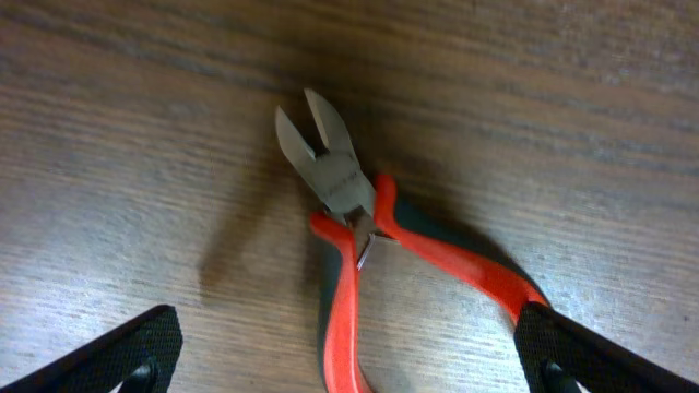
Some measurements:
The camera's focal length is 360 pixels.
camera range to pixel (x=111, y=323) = 4.2 inches
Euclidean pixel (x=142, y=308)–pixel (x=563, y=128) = 5.1 inches
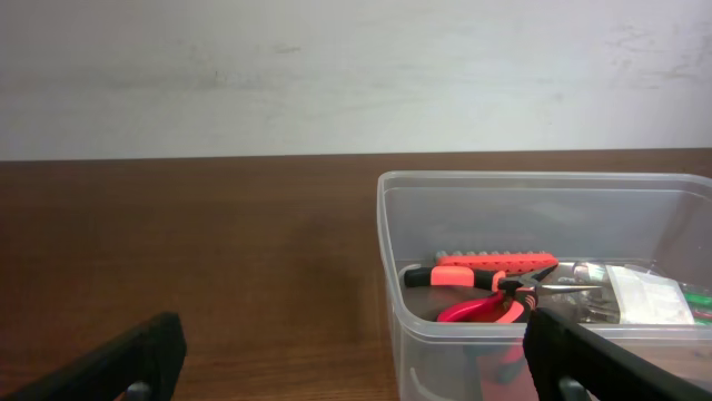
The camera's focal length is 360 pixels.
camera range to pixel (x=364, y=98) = 23.3 inches
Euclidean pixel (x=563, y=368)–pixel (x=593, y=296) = 11.3 inches
